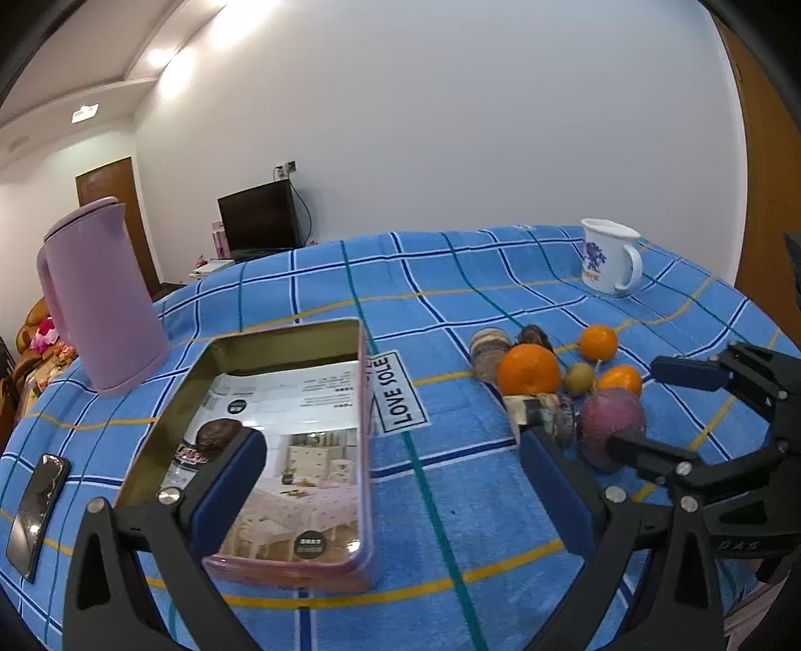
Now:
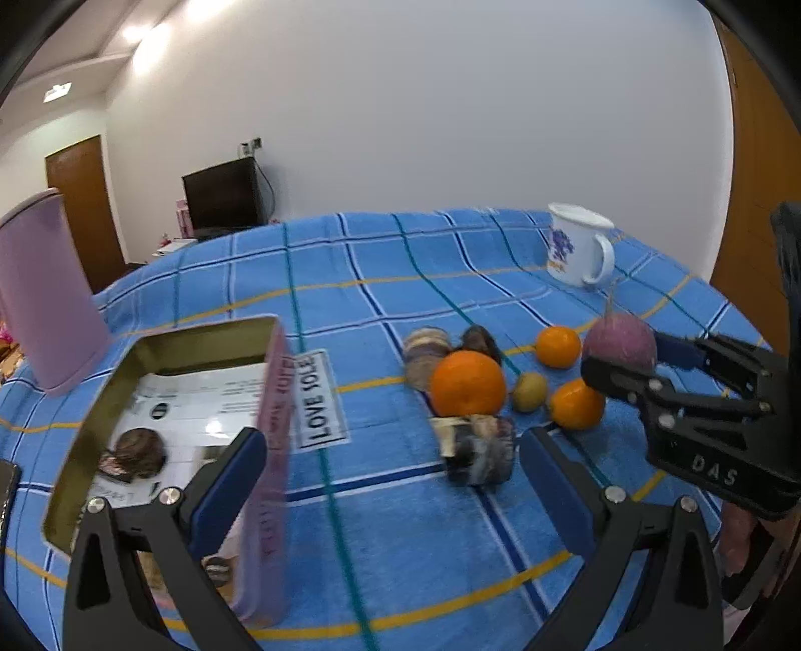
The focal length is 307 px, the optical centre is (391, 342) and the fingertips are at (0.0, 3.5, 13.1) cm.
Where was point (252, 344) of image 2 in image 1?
[330, 345]
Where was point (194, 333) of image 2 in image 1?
[271, 336]
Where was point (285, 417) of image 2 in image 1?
[369, 407]
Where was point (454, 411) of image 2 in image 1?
[521, 392]
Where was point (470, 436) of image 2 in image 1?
[538, 408]
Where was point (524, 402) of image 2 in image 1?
[575, 387]
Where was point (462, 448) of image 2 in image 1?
[533, 418]
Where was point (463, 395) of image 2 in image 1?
[527, 379]
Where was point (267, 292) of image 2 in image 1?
[331, 303]
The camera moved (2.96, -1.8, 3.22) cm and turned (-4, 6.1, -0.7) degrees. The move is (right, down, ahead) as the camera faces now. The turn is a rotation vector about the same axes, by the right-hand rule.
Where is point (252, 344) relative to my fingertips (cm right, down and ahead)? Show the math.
Same point in image 1: (330, 345)
Lens distortion: too large to triangulate
Depth ≈ 22.6 cm
Right of the camera ≈ -11.1 cm
Down from the camera ≈ 0.2 cm
Offset = (right, down, depth) - fingertips = (-11.1, 0.2, 22.6) - (0.0, 3.5, 13.1) = (-11.1, -3.3, 9.5) cm
Would closing now pinch that exact spot? no
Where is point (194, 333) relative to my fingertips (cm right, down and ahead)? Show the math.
Same point in image 1: (271, 336)
Lens distortion: too large to triangulate
Depth ≈ 21.1 cm
Right of the camera ≈ -16.0 cm
Down from the camera ≈ -0.7 cm
Offset = (right, down, depth) - fingertips = (-16.0, -0.7, 21.1) - (0.0, 3.5, 13.1) = (-16.0, -4.2, 8.0) cm
Would closing now pinch that exact spot? no
